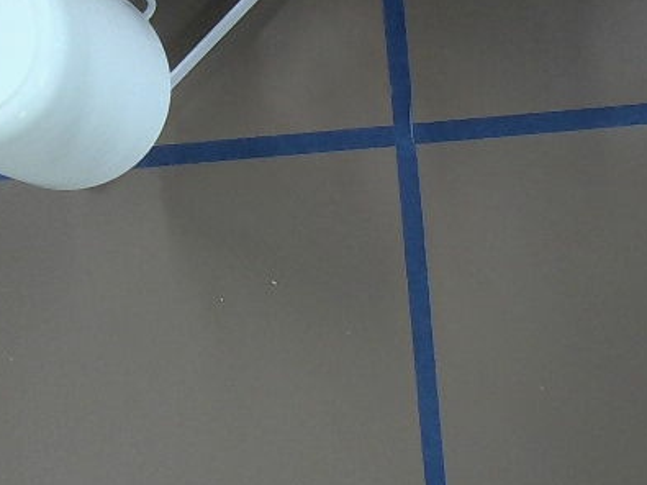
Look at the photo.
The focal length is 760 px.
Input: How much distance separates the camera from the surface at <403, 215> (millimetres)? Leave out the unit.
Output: 355
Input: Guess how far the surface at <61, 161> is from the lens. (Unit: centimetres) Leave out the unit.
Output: 24
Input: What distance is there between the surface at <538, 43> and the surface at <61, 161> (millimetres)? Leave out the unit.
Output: 223
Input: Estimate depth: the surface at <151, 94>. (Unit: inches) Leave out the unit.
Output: 10
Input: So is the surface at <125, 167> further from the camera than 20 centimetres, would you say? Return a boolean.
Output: true
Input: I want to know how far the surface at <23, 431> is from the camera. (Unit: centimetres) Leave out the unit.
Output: 36
